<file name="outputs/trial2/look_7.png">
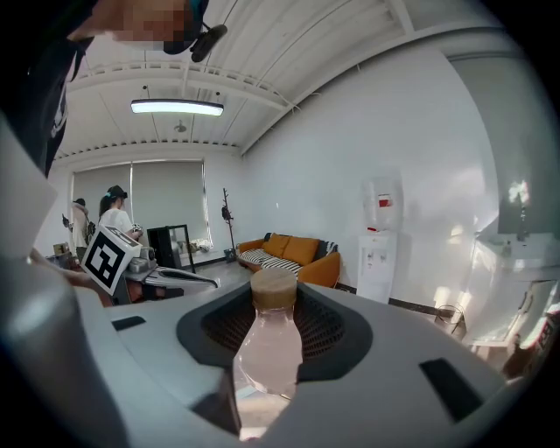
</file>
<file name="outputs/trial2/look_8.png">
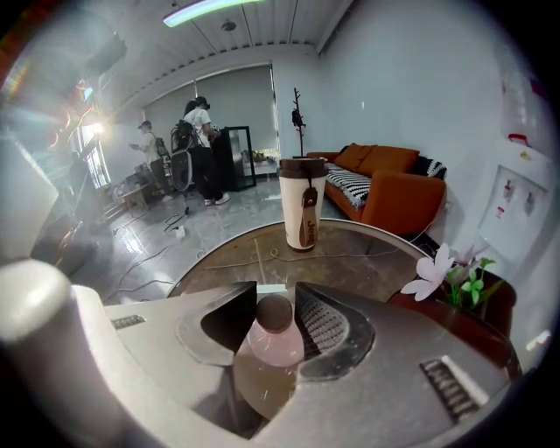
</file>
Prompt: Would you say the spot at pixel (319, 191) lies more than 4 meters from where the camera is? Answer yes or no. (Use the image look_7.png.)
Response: no

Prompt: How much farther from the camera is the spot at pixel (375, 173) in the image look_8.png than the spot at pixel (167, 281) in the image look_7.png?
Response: 0.43 meters

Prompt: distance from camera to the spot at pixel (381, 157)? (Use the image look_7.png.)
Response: 1.02 meters

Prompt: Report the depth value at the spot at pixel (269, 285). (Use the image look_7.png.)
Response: 0.08 meters

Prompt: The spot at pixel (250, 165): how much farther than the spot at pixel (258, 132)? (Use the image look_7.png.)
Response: 0.66 meters

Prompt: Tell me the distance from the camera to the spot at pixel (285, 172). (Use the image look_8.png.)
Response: 0.20 meters

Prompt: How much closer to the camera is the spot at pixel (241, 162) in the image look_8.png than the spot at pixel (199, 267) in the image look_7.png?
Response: 0.58 meters

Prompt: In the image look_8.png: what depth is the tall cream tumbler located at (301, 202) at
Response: 0.21 meters

